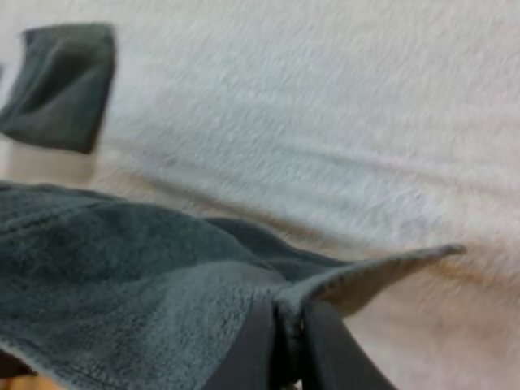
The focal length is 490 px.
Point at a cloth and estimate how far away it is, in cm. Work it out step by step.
Location: (54, 109)
Edges: (43, 147), (75, 24)
Size in the image = √((75 − 43)² + (147 − 24)²) = 127 px
True size ≈ 15.6 cm
Distance from the camera = focal length × true size ÷ size in the image = 490 × 15.6 ÷ 127 = 60.2 cm
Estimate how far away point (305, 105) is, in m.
0.474
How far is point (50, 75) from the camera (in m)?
0.600
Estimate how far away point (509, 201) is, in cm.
38.5
